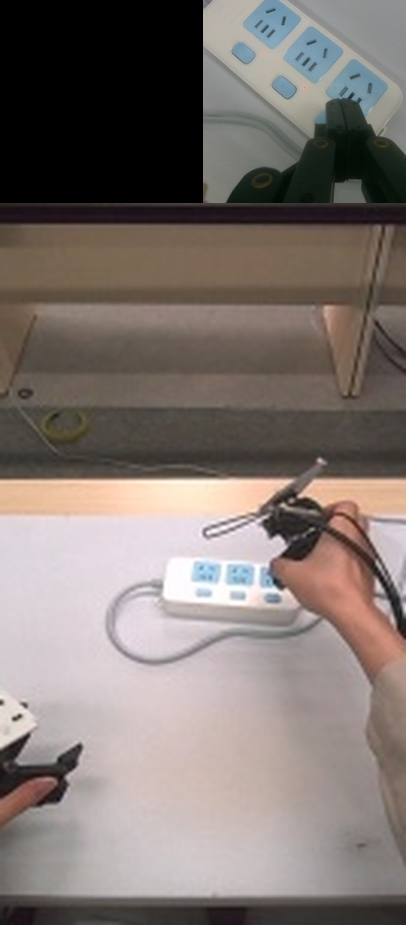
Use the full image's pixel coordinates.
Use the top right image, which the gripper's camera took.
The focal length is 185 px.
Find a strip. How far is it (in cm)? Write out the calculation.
Location: (272, 55)
Opposite edges: (267, 101), (324, 28)
Apparent size = sqrt((324 - 267)^2 + (101 - 28)^2) = 93 px
Actual size ≈ 7.1 cm
Distance from the camera = focal length * actual size / apparent size = 185 * 7.1 / 93 = 14.1 cm
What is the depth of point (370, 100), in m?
0.135
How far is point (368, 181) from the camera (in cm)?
7.1
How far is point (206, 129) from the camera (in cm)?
16.1
